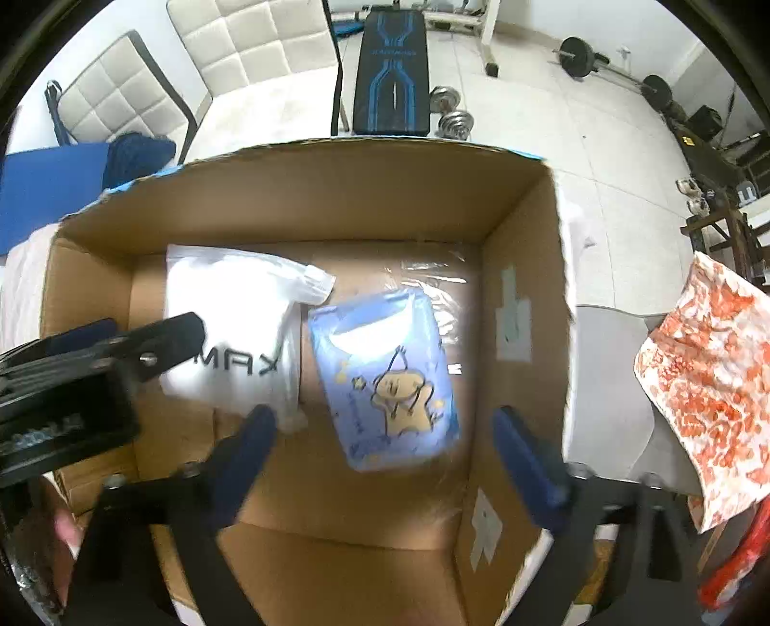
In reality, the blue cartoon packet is 69 millimetres wide.
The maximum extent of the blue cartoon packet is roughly 99 millimetres.
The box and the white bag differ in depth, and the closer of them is the white bag.
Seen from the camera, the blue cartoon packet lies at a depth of 166 millimetres.
